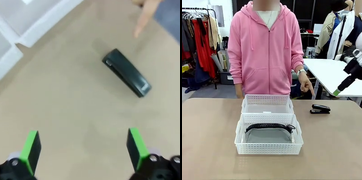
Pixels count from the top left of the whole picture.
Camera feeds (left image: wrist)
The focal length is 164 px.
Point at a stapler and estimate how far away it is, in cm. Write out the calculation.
Location: (126, 72)
Edge pixels: (107, 53), (147, 93)
Apparent size = √((147 − 107)² + (93 − 53)²) = 57 px
Actual size ≈ 11.4 cm
Depth = focal length × actual size / apparent size = 164 × 11.4 / 57 = 32.8 cm
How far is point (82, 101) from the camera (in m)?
0.358
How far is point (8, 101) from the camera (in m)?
0.373
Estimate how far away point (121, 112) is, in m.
0.350
